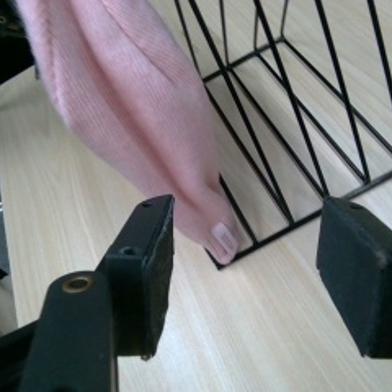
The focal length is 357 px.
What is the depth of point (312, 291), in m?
0.240
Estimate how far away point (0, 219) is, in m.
1.271
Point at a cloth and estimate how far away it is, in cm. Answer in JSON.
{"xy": [127, 105], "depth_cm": 16.6}
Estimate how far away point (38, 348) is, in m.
0.053
